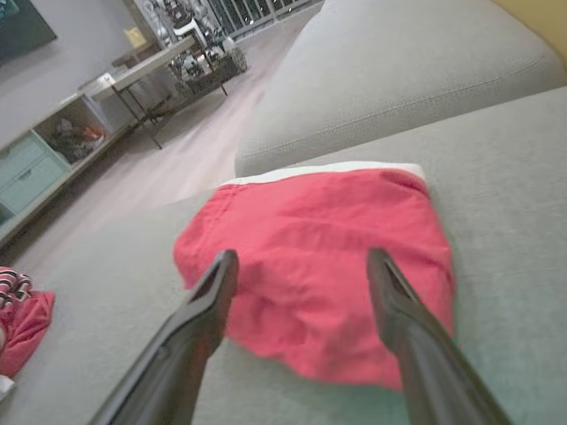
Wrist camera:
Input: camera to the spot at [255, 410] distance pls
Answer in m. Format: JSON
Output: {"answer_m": 0.177}
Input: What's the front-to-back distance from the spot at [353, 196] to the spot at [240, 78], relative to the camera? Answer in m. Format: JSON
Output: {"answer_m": 2.633}
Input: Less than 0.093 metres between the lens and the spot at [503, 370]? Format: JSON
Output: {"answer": false}
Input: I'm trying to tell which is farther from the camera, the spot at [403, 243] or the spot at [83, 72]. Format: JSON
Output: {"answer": "spot at [83, 72]"}
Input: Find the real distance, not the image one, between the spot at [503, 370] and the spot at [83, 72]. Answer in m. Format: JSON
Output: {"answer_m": 3.437}
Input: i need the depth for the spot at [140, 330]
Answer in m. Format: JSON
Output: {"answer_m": 0.276}
